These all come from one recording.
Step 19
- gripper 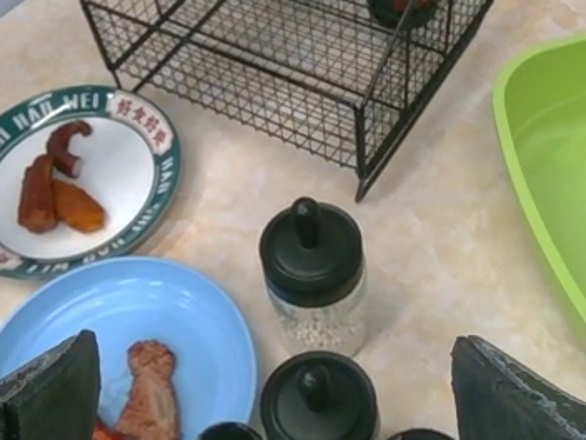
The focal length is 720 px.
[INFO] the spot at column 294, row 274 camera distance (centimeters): 41.9
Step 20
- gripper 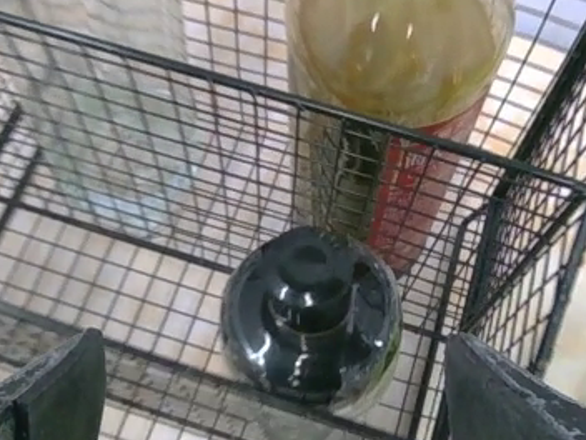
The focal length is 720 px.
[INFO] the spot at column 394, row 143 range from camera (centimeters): 21.2
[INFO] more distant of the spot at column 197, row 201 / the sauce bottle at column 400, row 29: spot at column 197, row 201
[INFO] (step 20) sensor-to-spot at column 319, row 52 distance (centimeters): 20.5
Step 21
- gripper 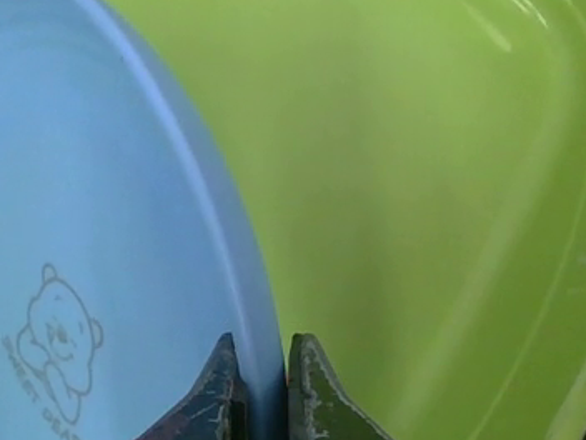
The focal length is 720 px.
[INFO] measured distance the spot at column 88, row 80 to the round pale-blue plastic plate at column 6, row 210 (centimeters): 5.5
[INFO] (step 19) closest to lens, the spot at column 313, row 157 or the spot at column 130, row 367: spot at column 130, row 367
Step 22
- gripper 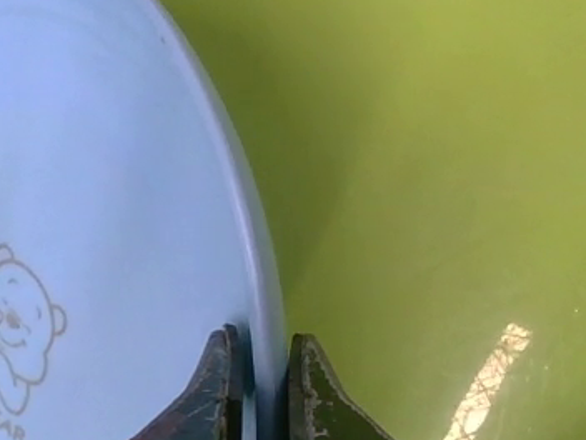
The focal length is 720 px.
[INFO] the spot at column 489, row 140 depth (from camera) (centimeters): 21.0
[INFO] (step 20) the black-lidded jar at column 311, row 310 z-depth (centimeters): 20.2
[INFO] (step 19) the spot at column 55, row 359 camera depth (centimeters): 12.3
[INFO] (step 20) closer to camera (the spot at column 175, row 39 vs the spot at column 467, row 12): spot at column 467, row 12
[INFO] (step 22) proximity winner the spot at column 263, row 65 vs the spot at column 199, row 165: spot at column 199, row 165
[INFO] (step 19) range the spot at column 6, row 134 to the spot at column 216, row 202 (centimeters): 20.6
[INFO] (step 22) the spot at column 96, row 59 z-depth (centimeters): 16.3
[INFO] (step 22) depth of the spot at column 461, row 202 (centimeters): 21.0
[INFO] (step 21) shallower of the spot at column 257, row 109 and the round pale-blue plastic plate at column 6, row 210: round pale-blue plastic plate at column 6, row 210
